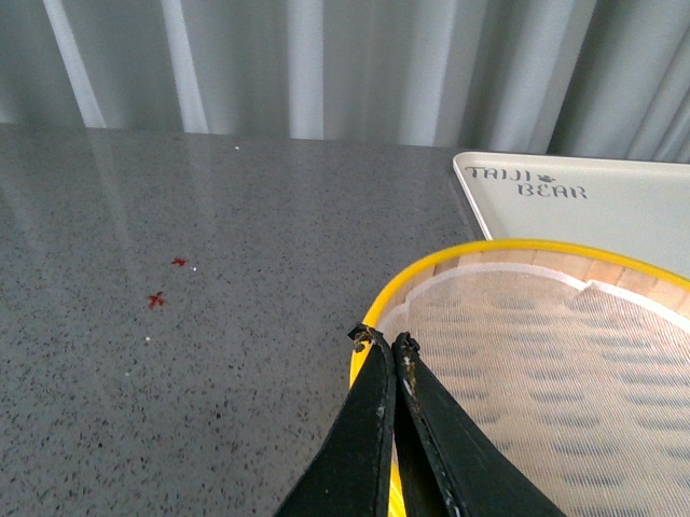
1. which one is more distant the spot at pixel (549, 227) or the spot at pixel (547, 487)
The spot at pixel (549, 227)
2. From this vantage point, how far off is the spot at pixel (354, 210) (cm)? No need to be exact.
Approx. 44 centimetres
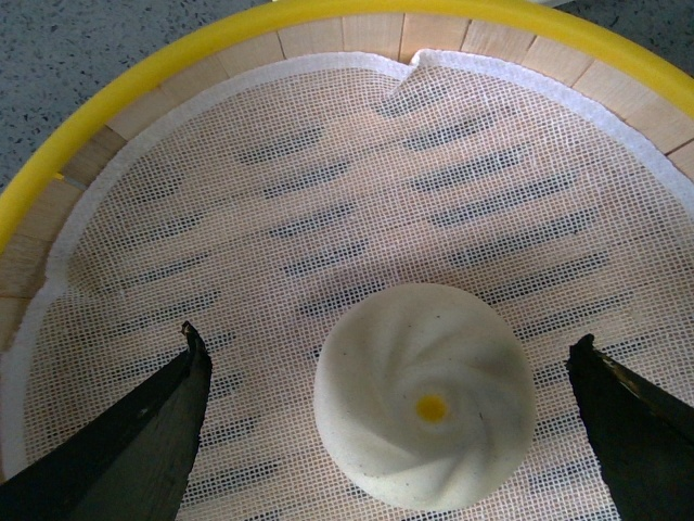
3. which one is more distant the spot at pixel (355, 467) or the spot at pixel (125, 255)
The spot at pixel (125, 255)
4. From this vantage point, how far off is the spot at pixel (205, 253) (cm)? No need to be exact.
Approx. 14 centimetres
